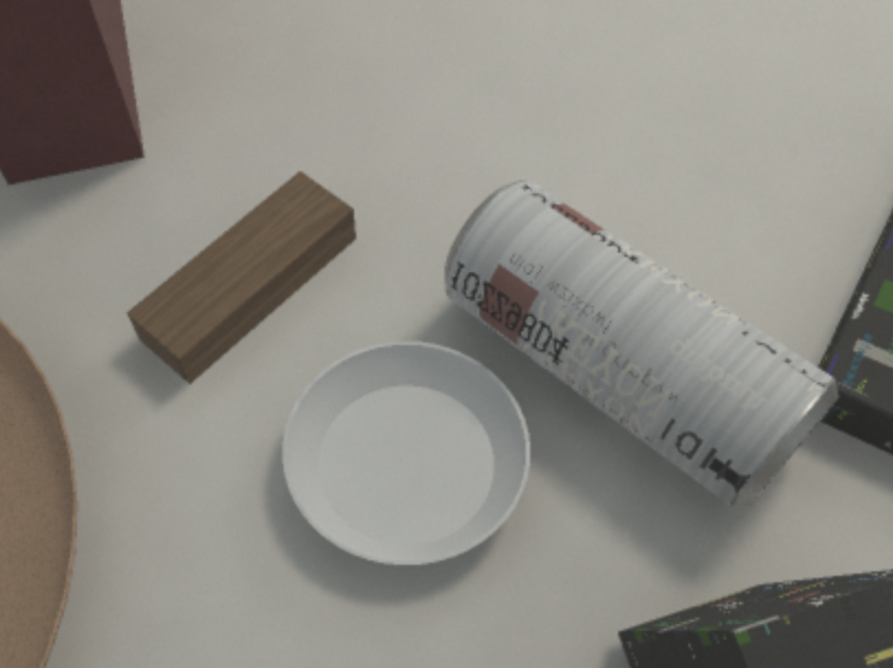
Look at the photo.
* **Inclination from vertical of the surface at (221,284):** 90°
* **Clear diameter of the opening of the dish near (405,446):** 8.4cm
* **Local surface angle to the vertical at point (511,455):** 38°
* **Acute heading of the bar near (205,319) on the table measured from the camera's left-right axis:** 49°
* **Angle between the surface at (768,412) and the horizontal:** 20°
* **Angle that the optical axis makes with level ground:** 58°
